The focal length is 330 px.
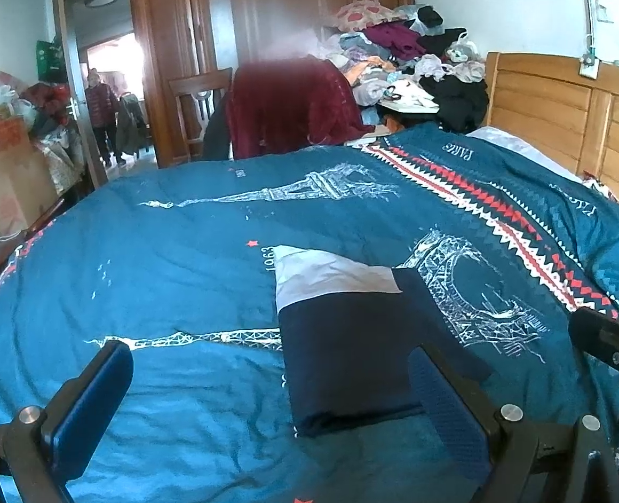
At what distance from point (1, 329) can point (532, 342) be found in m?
1.005

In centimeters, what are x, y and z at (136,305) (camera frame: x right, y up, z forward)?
(-32.6, -10.3, 55.8)

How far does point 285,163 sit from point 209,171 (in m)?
0.305

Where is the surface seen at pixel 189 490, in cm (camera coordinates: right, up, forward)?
(-12.7, -27.4, 28.3)

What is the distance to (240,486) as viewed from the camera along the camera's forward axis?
0.297m

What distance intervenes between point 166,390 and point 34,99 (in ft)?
7.594

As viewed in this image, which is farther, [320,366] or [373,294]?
[373,294]

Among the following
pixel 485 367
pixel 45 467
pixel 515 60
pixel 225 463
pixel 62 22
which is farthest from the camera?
pixel 62 22

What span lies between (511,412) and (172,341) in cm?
51.4

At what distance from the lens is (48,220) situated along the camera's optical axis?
140.8cm

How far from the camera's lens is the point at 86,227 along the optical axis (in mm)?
810

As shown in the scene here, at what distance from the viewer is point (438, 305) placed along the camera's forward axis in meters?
0.540

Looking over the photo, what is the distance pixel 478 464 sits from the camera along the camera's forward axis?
2.65 inches

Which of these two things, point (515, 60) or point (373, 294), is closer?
point (373, 294)

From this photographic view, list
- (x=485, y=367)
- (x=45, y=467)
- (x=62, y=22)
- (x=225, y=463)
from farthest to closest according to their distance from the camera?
(x=62, y=22)
(x=485, y=367)
(x=225, y=463)
(x=45, y=467)

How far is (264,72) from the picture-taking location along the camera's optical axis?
1.440 m

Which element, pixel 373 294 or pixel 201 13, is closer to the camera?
pixel 373 294

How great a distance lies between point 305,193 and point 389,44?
125.7cm

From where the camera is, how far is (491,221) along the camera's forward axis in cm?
73.6

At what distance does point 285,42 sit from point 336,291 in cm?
192.5

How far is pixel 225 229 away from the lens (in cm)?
80.4

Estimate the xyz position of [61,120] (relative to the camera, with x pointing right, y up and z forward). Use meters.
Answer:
(-1.719, 0.942, 1.693)

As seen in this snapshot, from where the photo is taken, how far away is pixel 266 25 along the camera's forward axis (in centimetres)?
176.8
